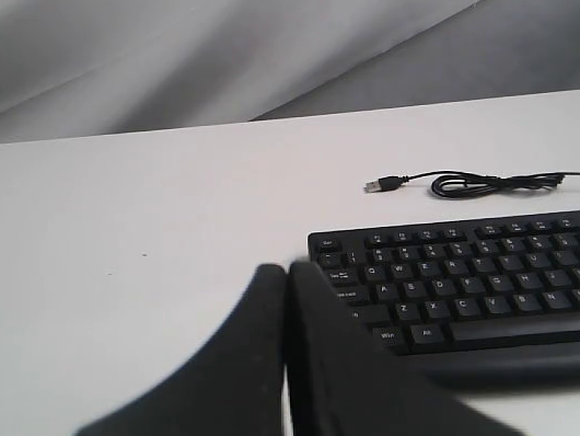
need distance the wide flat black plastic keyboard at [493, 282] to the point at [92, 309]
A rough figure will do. 28 cm
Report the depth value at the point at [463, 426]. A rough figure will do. 6 cm
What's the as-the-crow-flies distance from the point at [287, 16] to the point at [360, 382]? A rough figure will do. 74 cm
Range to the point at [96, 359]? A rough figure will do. 35 cm
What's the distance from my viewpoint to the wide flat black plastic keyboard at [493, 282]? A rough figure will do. 37 cm
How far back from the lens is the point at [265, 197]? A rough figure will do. 51 cm
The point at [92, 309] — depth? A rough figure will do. 39 cm
